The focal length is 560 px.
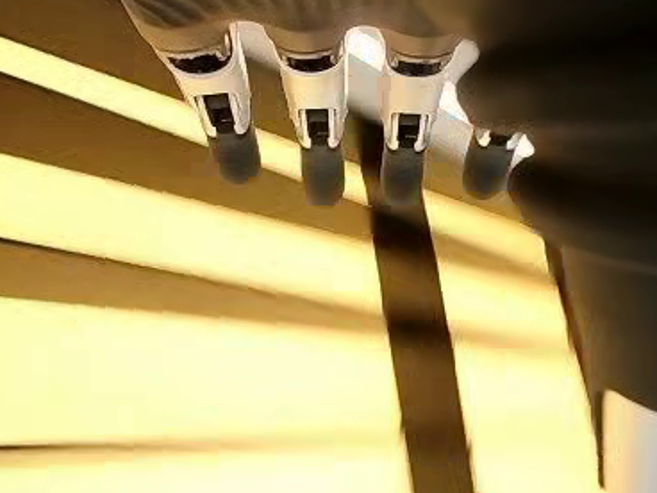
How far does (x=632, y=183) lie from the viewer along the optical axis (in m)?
0.07

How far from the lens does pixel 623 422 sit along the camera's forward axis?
0.10 meters

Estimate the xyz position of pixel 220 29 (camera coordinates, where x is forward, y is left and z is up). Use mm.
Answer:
(109, 20, 40)

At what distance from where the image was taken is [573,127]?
71 millimetres

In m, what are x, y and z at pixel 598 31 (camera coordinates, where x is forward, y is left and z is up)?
(0.063, -0.030, 0.024)

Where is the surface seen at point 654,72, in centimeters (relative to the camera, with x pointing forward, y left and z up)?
(6.2, -3.5, 1.9)

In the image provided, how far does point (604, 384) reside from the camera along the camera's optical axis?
9.7 cm

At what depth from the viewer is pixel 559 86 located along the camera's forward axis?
69 millimetres

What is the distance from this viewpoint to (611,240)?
0.253 ft

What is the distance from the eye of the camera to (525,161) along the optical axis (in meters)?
0.09

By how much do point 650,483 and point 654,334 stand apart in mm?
31

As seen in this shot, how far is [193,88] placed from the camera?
0.441ft

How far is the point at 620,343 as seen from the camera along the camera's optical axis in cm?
8.8
